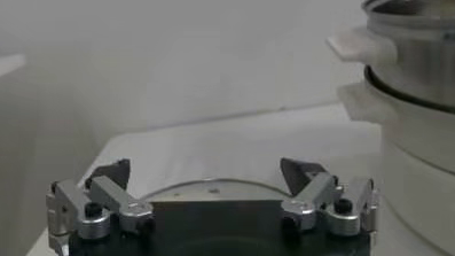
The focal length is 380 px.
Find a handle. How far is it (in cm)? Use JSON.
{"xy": [358, 45], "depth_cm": 34.3}
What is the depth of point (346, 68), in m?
0.70
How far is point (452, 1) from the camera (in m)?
0.45
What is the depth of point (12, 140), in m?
0.82
